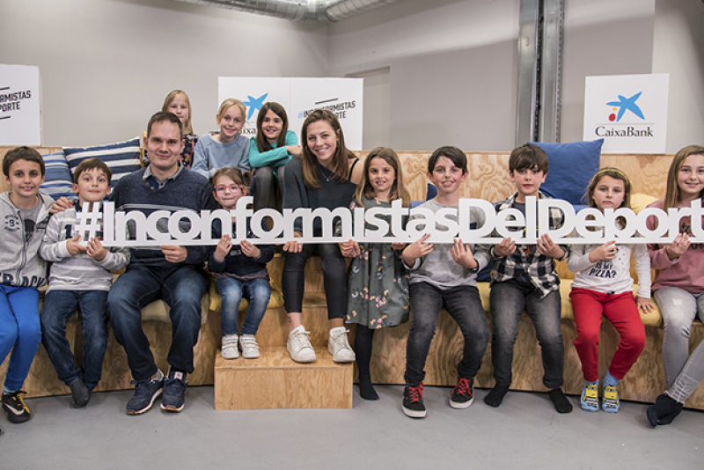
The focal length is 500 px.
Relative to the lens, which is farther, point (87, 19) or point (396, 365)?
point (87, 19)

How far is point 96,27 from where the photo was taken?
4.94m

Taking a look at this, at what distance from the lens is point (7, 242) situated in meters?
1.95

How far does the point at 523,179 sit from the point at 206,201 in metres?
1.37

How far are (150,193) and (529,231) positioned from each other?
5.16ft

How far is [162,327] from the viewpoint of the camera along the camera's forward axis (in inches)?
84.4

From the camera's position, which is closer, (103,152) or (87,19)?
(103,152)

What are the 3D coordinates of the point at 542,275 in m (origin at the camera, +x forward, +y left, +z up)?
(2.05, -0.79, -0.17)

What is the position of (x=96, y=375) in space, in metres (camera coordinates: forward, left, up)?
(1.96, 1.01, -0.55)

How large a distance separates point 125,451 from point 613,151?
3.29m

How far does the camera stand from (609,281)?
203 centimetres

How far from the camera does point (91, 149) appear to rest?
2709mm

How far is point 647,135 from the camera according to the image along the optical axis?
3.24 meters

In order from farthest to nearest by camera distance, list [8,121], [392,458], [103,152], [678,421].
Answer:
[8,121]
[103,152]
[678,421]
[392,458]

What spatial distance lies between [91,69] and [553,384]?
504 cm

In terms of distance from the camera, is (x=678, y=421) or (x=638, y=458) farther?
(x=678, y=421)

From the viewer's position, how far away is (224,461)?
1541 mm

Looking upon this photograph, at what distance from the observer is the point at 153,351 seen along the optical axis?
7.04 feet

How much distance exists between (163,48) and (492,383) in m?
4.89

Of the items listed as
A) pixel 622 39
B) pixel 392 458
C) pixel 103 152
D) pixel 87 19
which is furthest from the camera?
pixel 87 19

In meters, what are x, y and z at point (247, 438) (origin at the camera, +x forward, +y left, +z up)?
(1.70, 0.36, -0.70)

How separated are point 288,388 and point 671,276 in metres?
1.64

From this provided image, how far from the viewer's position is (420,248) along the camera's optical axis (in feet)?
6.45
